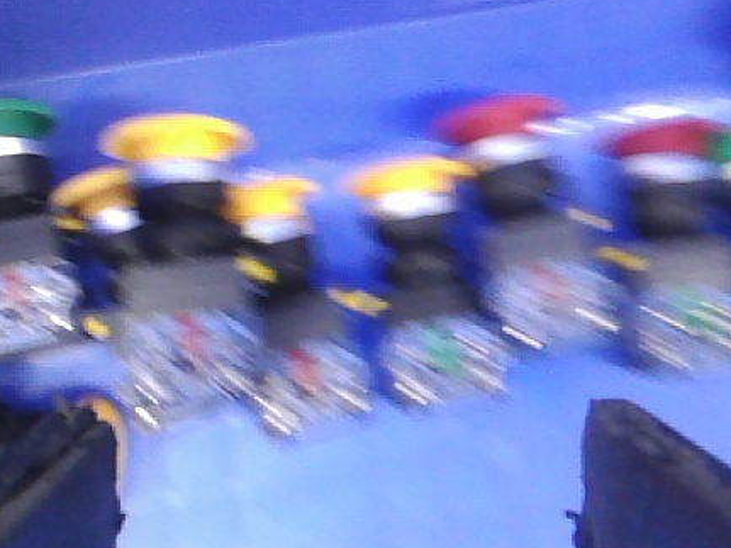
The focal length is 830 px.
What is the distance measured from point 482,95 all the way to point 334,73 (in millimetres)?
52

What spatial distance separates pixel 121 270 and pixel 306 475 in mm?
88

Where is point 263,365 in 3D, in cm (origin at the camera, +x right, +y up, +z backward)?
(-3.0, -2.7, -24.5)

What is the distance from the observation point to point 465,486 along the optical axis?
270 millimetres

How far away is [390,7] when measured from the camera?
0.925 ft

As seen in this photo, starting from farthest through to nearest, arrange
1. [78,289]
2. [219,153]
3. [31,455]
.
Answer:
[78,289] → [219,153] → [31,455]

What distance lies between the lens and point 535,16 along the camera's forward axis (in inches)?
11.72

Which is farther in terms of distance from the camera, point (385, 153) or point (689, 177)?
point (385, 153)

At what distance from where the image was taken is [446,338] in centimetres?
25.2

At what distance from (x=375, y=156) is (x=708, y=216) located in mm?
108

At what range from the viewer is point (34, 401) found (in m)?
0.265

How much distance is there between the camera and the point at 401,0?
0.913 ft

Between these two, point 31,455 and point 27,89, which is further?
point 27,89

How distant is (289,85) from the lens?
290 mm

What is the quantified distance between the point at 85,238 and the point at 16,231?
20 mm

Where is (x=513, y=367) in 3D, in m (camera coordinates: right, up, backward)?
(0.049, -0.031, -0.278)

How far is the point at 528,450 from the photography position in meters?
0.273

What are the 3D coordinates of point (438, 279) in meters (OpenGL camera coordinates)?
(0.022, -0.002, -0.254)

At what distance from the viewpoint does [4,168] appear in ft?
0.819

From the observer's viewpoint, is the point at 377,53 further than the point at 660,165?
Yes

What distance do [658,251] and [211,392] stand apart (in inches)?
5.57

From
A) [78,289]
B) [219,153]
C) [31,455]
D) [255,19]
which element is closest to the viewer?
[31,455]

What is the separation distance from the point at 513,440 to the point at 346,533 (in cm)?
6.1
